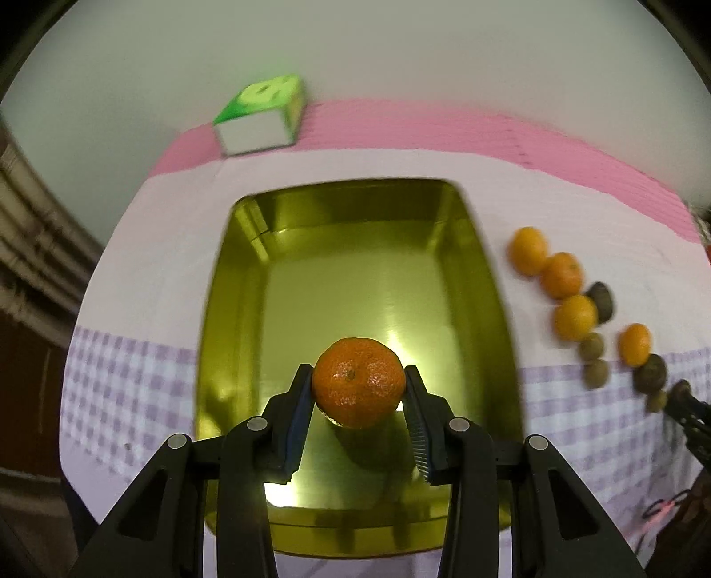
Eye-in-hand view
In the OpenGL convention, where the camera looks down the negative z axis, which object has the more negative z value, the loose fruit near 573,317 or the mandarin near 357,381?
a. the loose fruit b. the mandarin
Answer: a
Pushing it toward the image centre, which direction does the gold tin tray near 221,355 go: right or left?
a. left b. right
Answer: b
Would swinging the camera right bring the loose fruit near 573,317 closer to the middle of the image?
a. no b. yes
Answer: b
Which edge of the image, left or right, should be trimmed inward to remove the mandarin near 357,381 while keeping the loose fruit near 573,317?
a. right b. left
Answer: b
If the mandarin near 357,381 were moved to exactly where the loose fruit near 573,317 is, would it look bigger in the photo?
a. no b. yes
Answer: a
